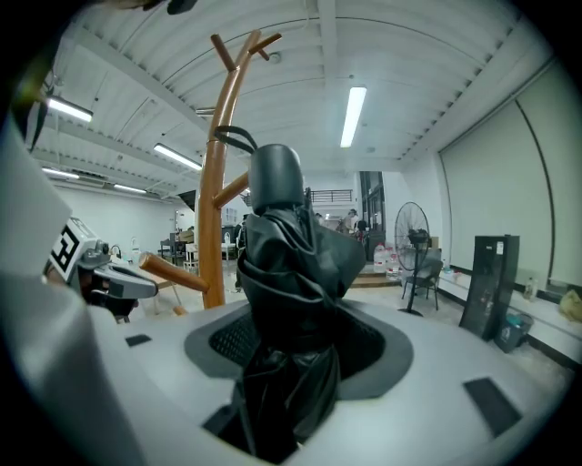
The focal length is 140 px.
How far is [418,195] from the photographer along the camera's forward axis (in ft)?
7.734

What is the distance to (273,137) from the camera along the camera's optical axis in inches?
90.33

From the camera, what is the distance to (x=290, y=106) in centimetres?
156.3

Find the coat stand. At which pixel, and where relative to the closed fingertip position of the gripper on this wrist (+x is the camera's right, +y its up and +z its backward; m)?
[215, 201], offset (-0.098, 0.092, -0.059)

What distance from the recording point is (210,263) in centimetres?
16.2

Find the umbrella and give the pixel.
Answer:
(284,264)

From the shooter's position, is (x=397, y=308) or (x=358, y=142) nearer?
(x=397, y=308)

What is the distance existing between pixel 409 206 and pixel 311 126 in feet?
6.422

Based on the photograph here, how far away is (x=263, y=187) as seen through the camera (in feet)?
0.299

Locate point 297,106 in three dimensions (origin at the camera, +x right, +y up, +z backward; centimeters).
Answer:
(3.3, 179.2, -158.1)

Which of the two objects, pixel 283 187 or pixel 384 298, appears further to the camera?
pixel 384 298

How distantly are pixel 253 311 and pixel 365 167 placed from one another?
12.667 ft

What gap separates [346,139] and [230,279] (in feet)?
11.958

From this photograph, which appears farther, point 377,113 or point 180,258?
point 180,258

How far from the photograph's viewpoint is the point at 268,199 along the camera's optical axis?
9.1 cm

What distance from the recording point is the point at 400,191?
3.053 m

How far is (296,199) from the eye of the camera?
93 millimetres

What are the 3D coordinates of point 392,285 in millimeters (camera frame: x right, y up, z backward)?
(1936, -1080, -2313)

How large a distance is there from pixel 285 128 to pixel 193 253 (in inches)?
149.95
